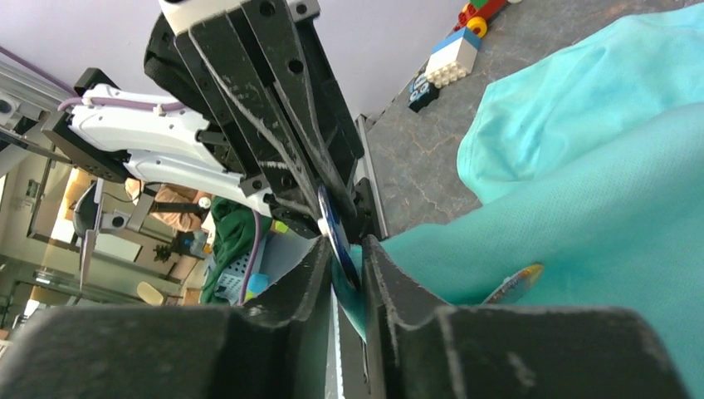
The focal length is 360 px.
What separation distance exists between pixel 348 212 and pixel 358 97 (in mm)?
610

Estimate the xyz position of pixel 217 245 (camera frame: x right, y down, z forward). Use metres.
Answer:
(-0.330, 0.112, 0.893)

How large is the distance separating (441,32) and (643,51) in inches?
17.21

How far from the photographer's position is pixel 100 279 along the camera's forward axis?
539.2 cm

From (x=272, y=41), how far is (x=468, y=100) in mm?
349

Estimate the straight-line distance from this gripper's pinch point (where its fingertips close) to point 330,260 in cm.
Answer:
2.4

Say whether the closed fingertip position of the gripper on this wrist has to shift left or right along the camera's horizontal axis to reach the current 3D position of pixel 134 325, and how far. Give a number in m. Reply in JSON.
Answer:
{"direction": "left", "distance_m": 0.019}

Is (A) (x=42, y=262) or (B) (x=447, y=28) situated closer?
(B) (x=447, y=28)

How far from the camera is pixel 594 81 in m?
0.285

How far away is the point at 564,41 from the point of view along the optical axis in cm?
36.7

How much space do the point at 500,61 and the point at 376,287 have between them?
43.9 cm

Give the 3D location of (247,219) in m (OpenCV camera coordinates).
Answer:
(-0.226, 0.042, 0.793)

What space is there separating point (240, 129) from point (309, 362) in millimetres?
152

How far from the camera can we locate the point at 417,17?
0.630 metres

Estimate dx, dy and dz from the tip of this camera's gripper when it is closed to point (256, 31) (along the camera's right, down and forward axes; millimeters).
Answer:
(-44, -100, 26)

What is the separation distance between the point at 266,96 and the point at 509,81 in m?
0.306

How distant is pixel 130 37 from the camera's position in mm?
630

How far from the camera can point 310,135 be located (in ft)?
0.517

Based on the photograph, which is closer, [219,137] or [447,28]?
[219,137]

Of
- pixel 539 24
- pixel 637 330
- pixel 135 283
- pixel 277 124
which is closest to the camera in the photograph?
pixel 637 330

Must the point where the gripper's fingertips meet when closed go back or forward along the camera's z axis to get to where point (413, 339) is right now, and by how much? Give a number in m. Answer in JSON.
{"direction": "back", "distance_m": 0.106}

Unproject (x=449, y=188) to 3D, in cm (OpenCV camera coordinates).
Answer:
(11.6, -1.5, 42.0)

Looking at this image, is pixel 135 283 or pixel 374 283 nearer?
pixel 374 283

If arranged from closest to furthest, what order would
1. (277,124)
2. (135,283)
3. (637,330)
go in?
1. (637,330)
2. (277,124)
3. (135,283)

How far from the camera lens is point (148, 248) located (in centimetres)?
580.2

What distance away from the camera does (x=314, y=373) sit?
81 millimetres

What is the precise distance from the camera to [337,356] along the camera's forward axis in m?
0.454
